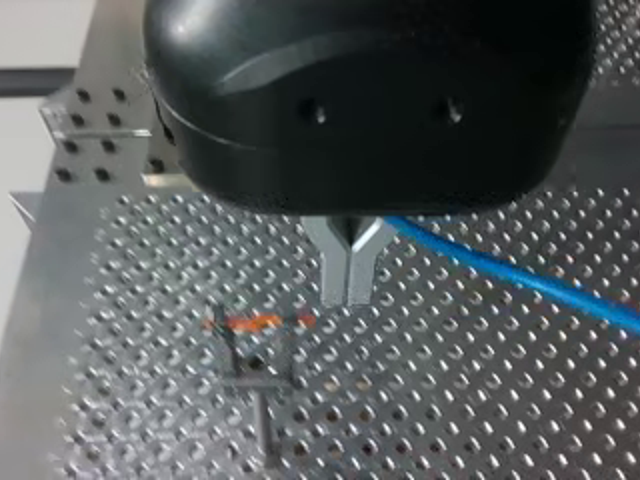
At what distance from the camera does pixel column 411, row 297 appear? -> Around 0.414 meters.
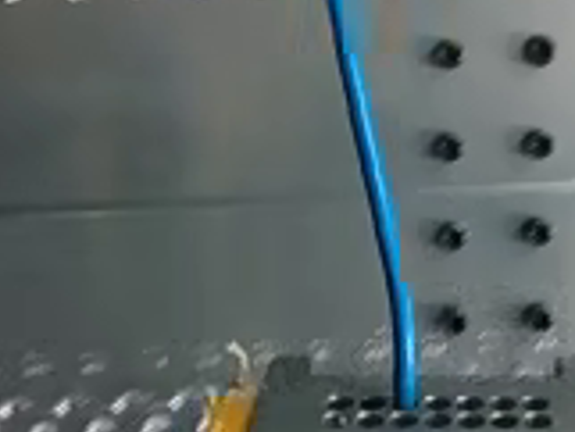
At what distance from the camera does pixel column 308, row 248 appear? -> Around 0.372 meters.
